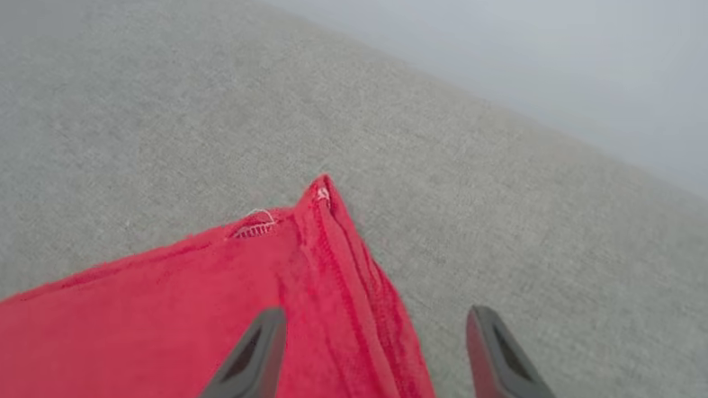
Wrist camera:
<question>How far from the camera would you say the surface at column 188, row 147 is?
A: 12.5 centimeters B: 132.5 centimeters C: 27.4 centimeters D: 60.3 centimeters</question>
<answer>C</answer>
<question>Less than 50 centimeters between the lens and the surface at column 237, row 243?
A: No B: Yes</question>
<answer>B</answer>
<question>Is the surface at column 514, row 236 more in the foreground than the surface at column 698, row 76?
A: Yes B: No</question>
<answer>A</answer>
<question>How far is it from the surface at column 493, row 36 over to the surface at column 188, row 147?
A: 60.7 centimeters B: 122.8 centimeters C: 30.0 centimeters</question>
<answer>C</answer>
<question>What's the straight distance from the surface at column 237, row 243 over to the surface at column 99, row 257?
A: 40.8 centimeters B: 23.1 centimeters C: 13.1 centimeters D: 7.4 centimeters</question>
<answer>D</answer>
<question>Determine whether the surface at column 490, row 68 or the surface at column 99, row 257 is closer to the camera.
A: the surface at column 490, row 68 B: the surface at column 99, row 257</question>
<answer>B</answer>
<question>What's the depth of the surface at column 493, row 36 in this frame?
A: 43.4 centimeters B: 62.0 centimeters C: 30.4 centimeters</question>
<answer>A</answer>
